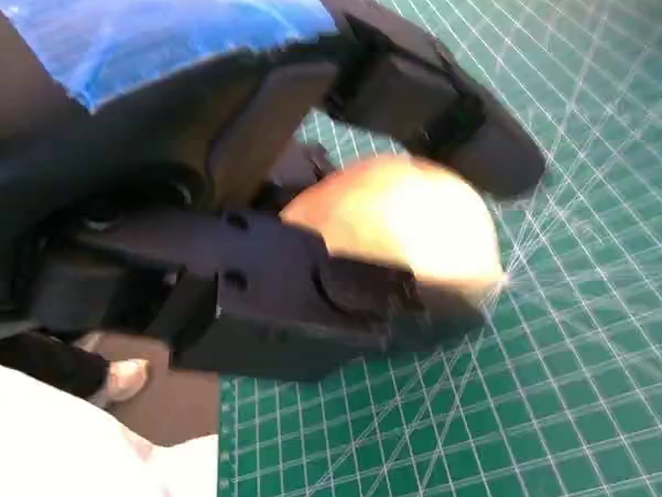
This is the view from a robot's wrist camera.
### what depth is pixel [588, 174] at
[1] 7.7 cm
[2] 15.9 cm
2

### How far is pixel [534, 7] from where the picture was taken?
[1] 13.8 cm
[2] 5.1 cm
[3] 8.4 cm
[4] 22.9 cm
4

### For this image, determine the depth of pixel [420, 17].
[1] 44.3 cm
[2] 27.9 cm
2

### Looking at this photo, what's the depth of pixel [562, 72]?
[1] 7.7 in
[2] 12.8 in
1

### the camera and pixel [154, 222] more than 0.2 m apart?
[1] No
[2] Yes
1

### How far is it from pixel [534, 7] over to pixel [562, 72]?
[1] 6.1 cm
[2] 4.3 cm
1

